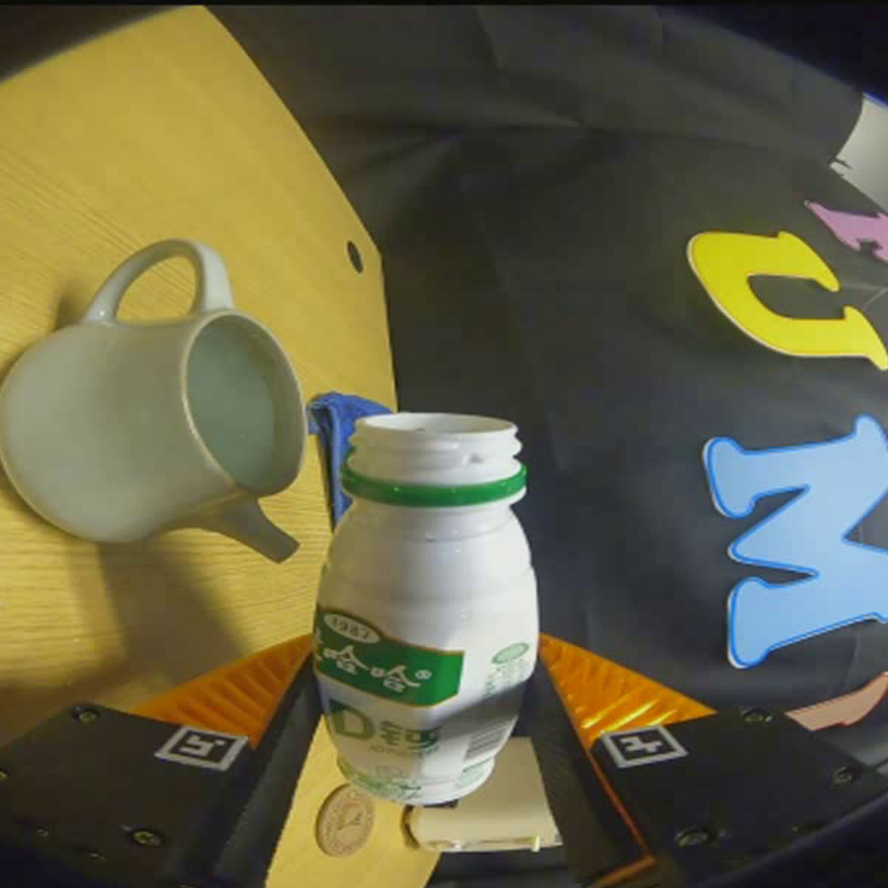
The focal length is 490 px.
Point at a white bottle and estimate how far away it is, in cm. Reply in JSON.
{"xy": [427, 576], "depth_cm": 9.9}
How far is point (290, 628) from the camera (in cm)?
25.9
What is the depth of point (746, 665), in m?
0.396
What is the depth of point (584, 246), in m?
0.571
